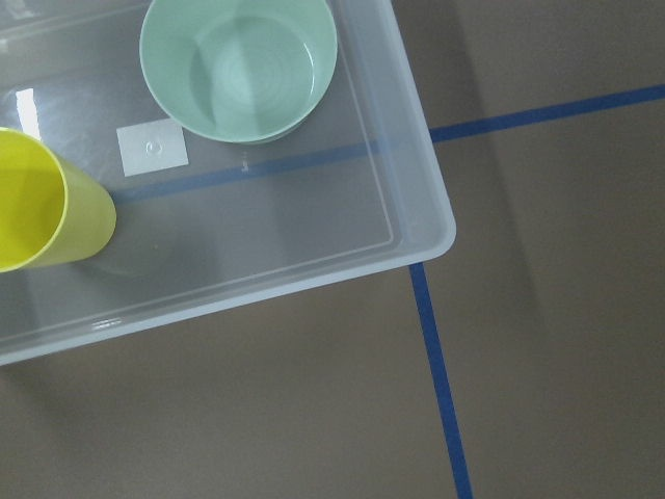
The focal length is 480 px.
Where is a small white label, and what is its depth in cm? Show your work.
Location: (151, 146)
Opposite edges: (121, 152), (183, 140)
Size in pixels = sqrt((183 - 121)^2 + (152 - 140)^2) = 63 px
Real size ≈ 4.4 cm
Distance = focal length * real size / size in pixels = 480 * 4.4 / 63 = 33.5 cm
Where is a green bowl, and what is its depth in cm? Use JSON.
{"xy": [239, 70], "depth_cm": 33.4}
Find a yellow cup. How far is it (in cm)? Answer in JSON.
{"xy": [37, 233], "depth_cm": 32.1}
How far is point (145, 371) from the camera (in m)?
0.32
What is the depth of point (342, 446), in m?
0.32
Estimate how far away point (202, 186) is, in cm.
33.1
